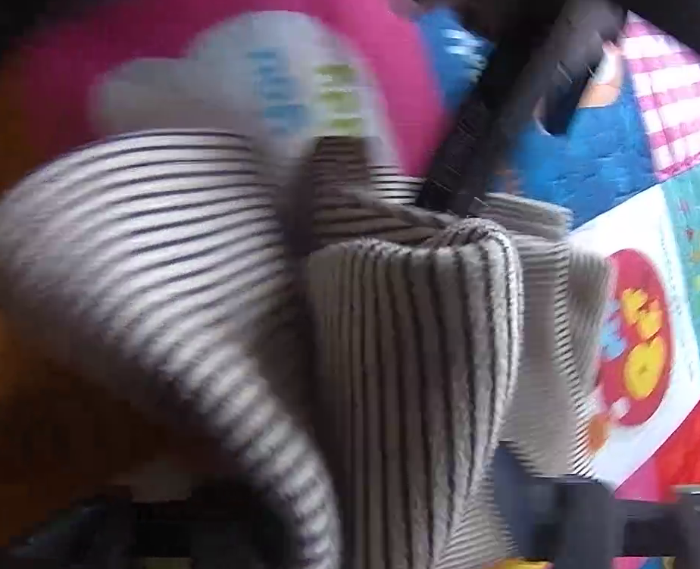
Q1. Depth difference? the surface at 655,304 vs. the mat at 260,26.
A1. 14.4 centimetres

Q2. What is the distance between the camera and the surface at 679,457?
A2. 40.3 centimetres

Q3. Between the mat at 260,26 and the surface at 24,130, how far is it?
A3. 11.6 centimetres

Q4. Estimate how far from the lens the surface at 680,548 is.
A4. 6.4 centimetres

